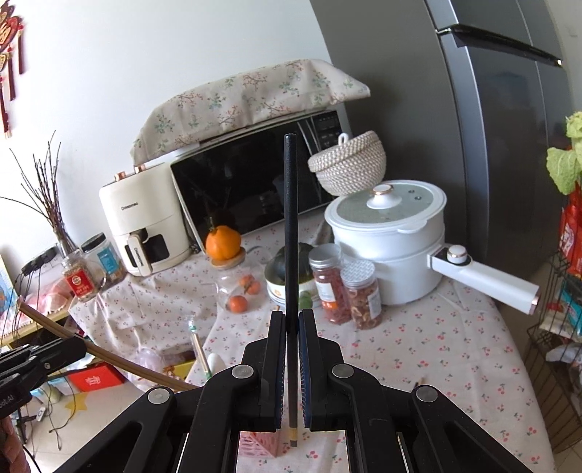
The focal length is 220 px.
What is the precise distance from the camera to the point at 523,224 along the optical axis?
1.889ft

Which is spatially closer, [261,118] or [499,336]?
[499,336]

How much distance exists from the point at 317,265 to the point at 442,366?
0.26 meters

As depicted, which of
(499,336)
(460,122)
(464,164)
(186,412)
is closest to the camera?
(186,412)

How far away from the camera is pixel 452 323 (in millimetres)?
397

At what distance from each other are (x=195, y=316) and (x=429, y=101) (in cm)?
86.8

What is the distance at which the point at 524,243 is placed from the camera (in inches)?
24.12

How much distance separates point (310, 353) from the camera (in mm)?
90

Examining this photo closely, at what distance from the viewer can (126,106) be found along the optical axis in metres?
0.72

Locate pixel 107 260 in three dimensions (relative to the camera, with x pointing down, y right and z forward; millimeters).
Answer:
(47, -557, 671)

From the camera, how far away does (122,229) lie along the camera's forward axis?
25.35 inches

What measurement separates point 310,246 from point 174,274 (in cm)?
40.9

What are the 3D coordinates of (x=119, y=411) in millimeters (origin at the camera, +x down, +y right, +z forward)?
(624, -648, 708)

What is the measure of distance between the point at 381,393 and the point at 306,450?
0.32 metres

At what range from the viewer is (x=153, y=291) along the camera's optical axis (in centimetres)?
70.2

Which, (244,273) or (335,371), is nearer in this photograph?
(335,371)

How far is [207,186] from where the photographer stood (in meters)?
0.62
